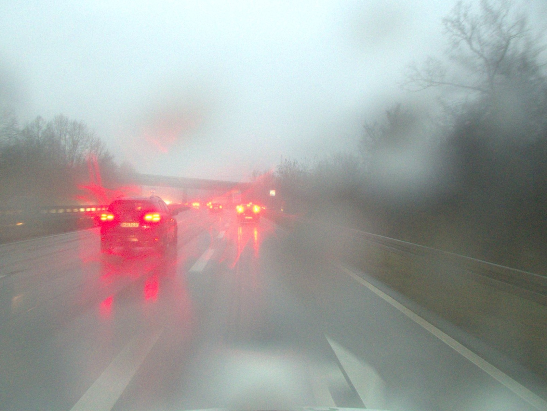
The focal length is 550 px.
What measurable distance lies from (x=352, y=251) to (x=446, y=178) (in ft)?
15.0

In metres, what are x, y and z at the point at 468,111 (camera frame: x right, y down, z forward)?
(6.85, -3.14, 19.45)

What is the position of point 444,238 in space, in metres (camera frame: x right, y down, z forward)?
(8.01, 1.47, 26.02)

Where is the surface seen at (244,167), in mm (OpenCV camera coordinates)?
(-3395, -4155, 63622)

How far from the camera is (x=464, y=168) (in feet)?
65.1

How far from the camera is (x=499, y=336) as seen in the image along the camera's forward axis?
650 cm

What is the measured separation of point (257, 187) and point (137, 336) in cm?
5761

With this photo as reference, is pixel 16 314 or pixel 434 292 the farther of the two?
pixel 434 292

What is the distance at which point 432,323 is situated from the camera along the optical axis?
7170 mm

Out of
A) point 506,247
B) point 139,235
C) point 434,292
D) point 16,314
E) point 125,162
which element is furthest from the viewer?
point 125,162

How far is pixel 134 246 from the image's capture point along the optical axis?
46.8 ft

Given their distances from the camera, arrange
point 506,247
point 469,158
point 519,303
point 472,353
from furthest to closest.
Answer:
point 506,247 → point 469,158 → point 519,303 → point 472,353

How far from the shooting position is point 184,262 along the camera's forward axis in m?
14.5

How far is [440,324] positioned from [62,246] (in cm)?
1035

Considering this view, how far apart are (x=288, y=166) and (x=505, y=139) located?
44.1 m

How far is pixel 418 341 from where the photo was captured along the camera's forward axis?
628 centimetres

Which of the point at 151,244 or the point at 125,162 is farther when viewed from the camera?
the point at 125,162

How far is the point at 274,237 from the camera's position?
64.0 m

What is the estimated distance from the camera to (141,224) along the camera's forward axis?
47.2 feet

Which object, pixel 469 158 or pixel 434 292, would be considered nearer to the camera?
pixel 434 292

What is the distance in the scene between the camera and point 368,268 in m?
13.0

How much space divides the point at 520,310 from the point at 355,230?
1559 inches

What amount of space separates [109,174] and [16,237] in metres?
9.56
